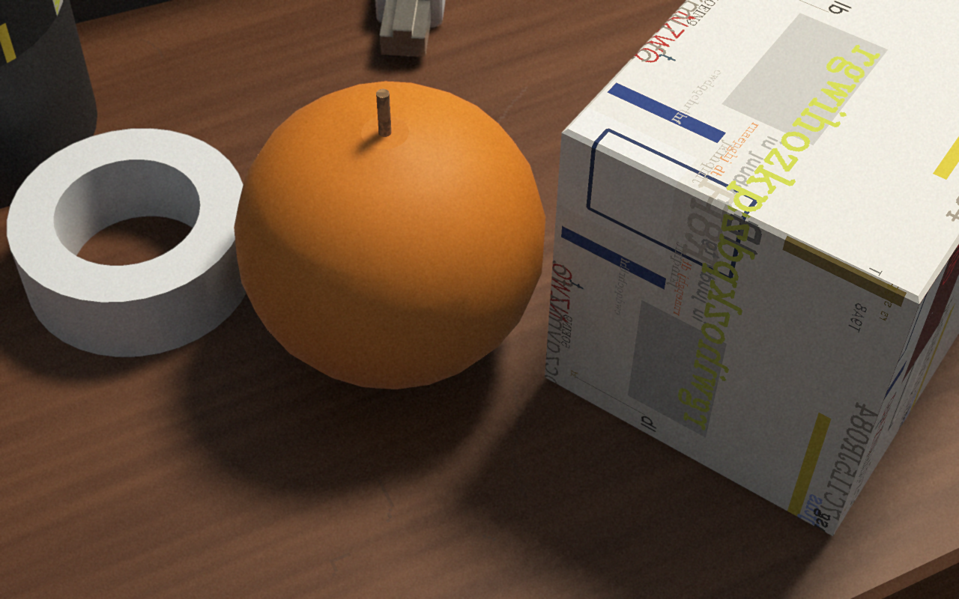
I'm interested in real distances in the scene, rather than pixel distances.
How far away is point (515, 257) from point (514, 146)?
0.025m

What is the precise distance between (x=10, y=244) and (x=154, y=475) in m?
0.061

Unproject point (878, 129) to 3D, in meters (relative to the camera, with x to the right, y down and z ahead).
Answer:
(0.071, -0.030, 0.264)

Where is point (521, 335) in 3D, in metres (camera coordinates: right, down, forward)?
(0.009, 0.008, 0.330)

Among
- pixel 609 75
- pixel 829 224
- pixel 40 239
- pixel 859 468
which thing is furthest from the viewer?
pixel 609 75

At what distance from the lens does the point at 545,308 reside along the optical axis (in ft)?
1.098

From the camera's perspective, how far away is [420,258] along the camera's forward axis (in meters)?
0.278

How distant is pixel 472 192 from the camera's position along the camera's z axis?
0.283 metres

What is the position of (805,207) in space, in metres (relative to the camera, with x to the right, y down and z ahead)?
(0.056, -0.016, 0.252)

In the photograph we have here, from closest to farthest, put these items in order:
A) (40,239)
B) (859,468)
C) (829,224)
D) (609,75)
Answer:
(829,224) < (859,468) < (40,239) < (609,75)

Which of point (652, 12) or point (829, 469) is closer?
point (829, 469)

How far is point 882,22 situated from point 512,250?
0.083 meters

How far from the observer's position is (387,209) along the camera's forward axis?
10.94 inches

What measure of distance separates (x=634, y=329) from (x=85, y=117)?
0.153m

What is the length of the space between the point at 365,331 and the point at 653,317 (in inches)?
2.18

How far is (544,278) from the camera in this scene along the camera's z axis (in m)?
0.340

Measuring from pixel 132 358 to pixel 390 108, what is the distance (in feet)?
0.277

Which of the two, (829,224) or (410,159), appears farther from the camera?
(410,159)

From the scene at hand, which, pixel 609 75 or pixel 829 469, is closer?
pixel 829 469

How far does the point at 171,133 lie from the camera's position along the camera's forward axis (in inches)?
13.48

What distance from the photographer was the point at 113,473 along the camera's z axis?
12.05 inches

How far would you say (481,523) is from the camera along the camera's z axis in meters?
0.299

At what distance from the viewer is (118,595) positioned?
288mm
